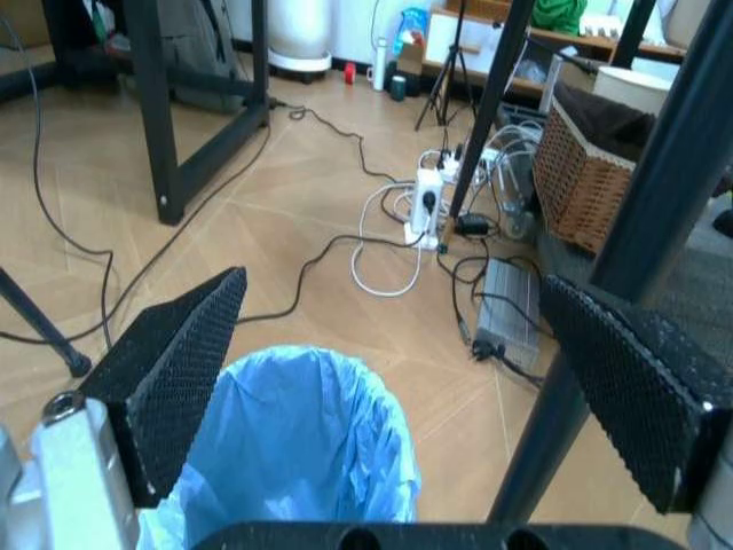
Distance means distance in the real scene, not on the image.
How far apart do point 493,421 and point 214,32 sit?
4.927ft

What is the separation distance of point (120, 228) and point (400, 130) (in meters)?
1.234

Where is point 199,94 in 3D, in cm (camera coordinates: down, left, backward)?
(-59.5, 73.3, -161.8)

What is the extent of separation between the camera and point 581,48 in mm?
1914

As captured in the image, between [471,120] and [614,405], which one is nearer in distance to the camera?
[614,405]

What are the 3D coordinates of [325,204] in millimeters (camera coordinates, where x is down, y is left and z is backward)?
(-170, 129, -1195)

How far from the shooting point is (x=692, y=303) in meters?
0.862

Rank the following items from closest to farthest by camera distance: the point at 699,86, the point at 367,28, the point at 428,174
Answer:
the point at 699,86 < the point at 428,174 < the point at 367,28

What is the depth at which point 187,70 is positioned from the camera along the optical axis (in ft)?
5.023

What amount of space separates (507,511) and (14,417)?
2.477 ft

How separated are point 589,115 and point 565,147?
10.76 inches

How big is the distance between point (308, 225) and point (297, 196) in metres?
0.146

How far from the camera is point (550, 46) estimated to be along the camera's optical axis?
194.3 cm

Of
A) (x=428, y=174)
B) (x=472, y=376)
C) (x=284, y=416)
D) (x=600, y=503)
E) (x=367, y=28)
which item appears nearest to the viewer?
(x=284, y=416)

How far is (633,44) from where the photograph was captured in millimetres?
1557

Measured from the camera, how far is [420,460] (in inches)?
25.08

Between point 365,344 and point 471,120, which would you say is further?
point 471,120

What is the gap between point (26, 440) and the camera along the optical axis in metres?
0.579

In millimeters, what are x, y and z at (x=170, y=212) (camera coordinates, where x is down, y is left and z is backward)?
(-126, 531, -994)

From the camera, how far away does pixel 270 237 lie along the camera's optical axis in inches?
40.50

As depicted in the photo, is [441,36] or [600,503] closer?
[600,503]

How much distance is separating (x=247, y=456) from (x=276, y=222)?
716 mm

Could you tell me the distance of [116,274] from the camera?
85.7cm
